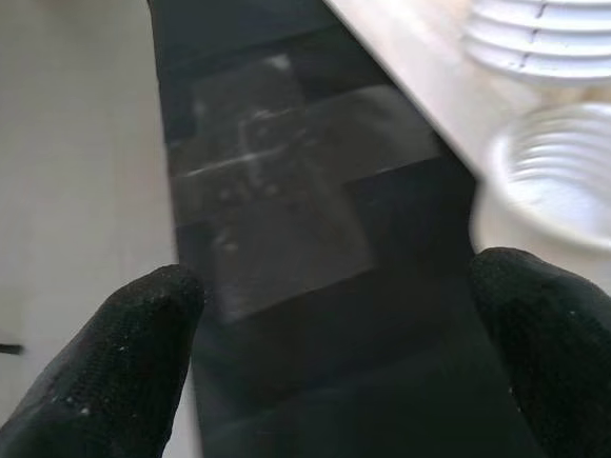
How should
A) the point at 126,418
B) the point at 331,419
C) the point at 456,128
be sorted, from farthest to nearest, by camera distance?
the point at 456,128 > the point at 331,419 > the point at 126,418

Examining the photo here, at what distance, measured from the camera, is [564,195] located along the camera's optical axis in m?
0.202

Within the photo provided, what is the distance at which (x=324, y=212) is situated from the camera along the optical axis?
0.828ft

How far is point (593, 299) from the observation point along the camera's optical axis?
0.227ft

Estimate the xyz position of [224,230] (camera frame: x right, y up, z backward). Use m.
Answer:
(-0.049, -0.001, -0.257)

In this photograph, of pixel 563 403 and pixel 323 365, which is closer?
pixel 563 403

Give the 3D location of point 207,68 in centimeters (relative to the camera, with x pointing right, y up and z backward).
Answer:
(-8.1, 13.2, -35.1)

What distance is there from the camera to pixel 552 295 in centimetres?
7.2

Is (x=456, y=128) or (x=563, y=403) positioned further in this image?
(x=456, y=128)

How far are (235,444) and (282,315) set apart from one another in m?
0.063

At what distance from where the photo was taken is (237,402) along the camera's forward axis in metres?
0.194

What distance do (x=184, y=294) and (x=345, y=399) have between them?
0.126 metres

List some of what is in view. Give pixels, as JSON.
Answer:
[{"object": "socket", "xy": [558, 218]}]

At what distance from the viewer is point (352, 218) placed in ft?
0.810

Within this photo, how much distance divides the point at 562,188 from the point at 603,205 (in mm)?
19

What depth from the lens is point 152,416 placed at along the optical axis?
0.071 metres

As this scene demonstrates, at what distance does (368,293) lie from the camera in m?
0.219

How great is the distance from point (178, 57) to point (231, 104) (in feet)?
0.289
